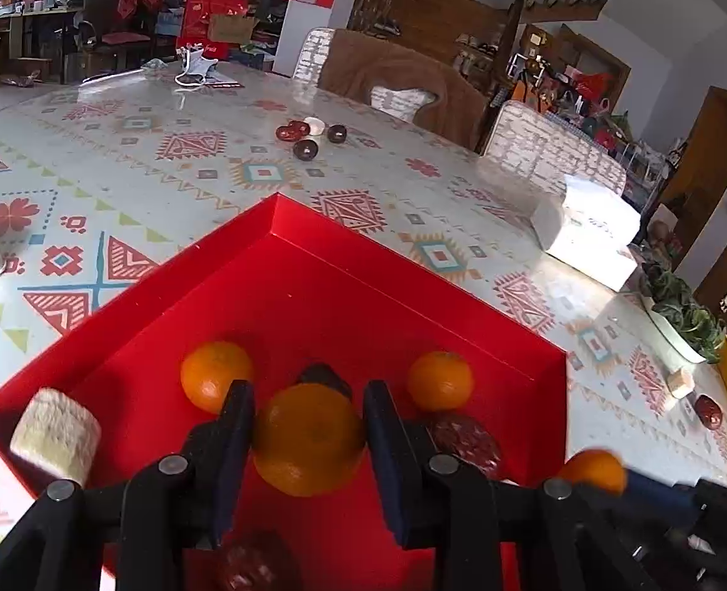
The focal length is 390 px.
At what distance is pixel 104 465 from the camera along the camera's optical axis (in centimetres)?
12.3

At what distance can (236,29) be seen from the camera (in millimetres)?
2038

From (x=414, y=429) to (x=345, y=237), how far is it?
0.587ft

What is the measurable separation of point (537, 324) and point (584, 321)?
0.284ft

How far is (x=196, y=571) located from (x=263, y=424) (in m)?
0.076

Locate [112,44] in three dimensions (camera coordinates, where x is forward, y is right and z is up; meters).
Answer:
(2.032, -1.873, 1.978)

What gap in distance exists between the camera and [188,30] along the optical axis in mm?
1972

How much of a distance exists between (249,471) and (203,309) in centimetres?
9.7

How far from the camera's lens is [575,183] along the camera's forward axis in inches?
16.43

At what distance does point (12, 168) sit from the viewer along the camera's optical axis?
233mm

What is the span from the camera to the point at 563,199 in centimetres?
42.7

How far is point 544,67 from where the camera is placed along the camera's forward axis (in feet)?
7.915

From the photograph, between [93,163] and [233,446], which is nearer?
[233,446]

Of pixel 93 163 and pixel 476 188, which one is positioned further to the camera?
pixel 476 188

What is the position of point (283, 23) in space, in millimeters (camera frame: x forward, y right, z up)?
(2111, -481, 1863)

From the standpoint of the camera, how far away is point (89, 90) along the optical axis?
0.410m

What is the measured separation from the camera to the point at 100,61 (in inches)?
84.09

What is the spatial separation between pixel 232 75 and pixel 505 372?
0.687 meters

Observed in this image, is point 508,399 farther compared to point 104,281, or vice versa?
point 508,399

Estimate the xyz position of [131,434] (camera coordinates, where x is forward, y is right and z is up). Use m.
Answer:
(0.138, -0.099, -0.062)

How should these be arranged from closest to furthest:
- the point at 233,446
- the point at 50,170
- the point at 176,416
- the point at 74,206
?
the point at 233,446 < the point at 176,416 < the point at 74,206 < the point at 50,170

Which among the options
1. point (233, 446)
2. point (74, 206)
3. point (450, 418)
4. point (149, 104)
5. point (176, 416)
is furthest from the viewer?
point (149, 104)

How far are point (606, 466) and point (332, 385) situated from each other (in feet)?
0.412
